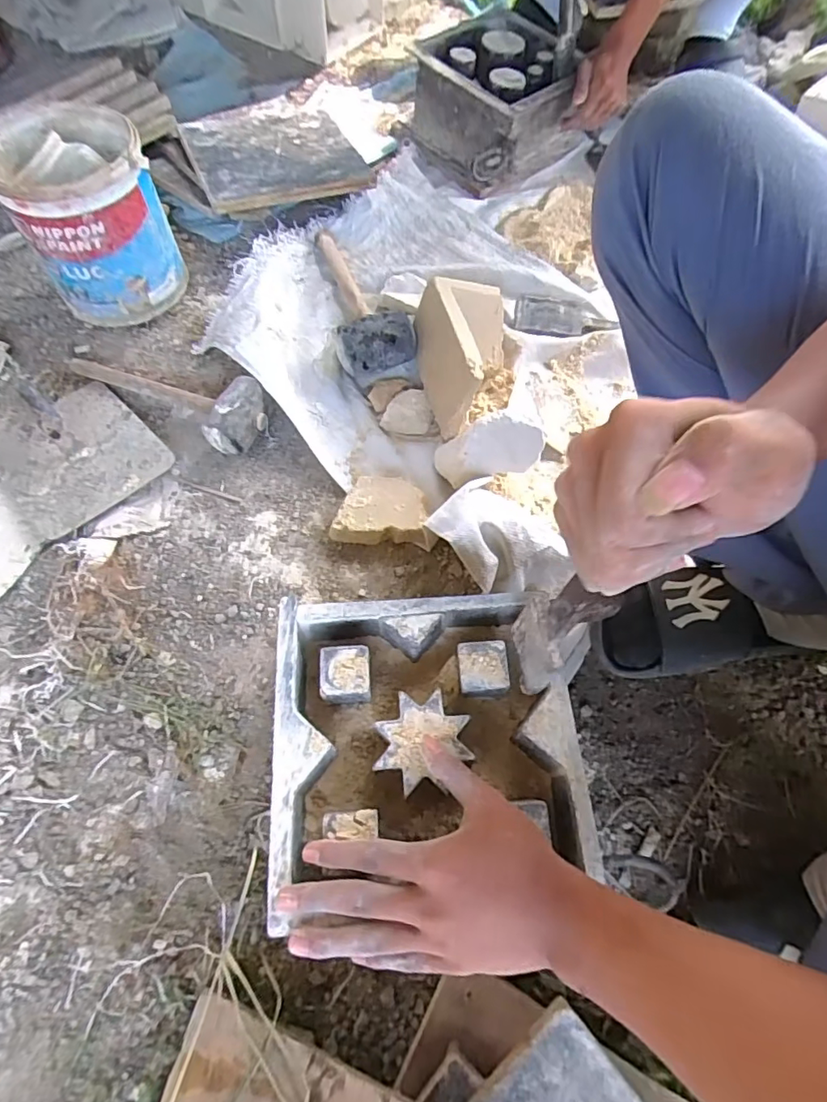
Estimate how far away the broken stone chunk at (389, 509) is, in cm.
62.9
